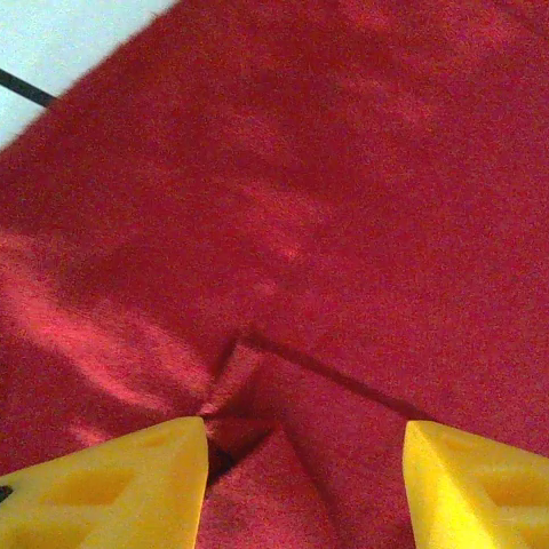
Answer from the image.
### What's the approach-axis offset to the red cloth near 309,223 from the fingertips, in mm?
67 millimetres

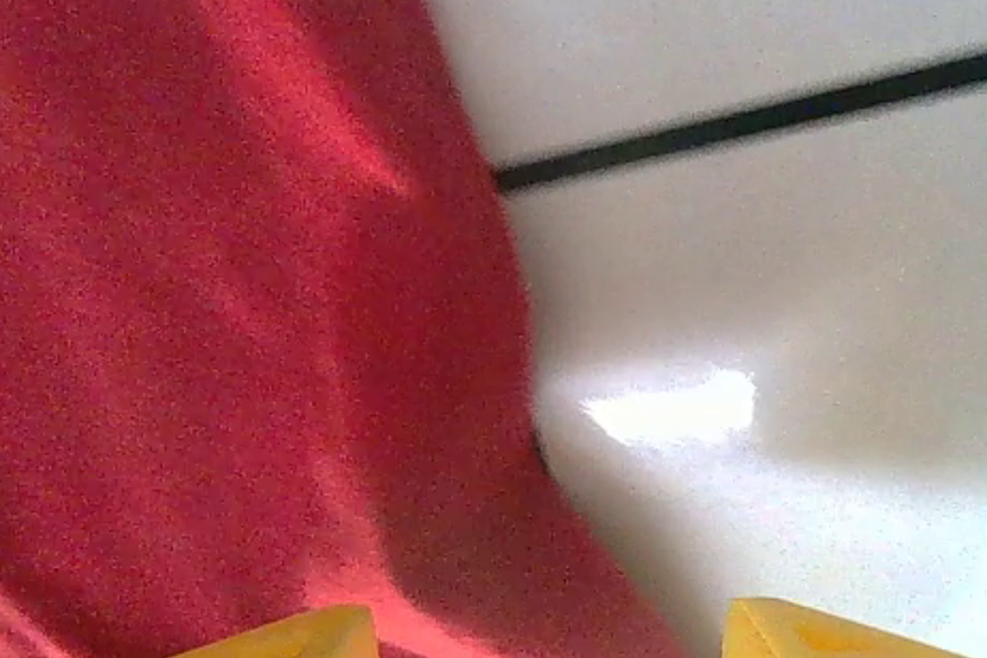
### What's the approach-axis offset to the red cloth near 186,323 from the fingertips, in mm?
44 millimetres

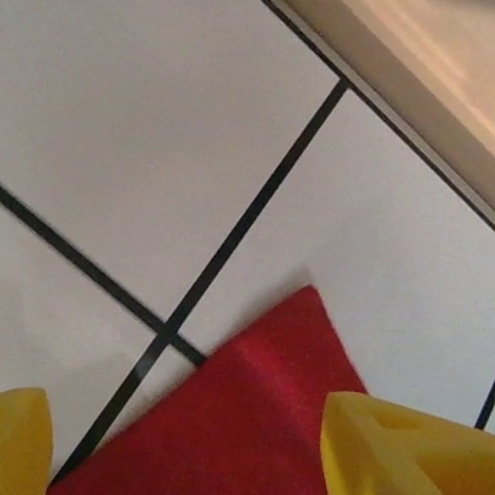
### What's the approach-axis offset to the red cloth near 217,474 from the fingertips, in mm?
31 millimetres

